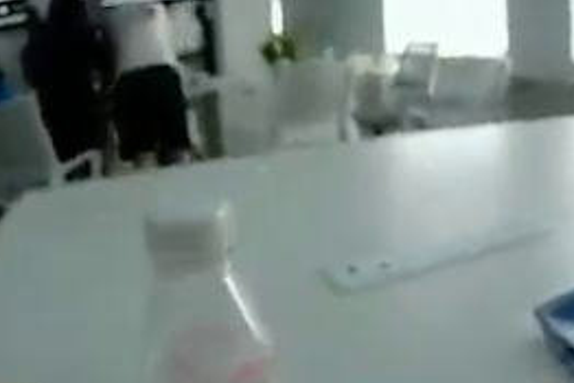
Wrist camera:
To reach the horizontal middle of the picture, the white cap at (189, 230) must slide right.
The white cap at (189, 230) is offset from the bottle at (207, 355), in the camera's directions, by 0.003 m to the left, 0.047 m up and 0.005 m back.
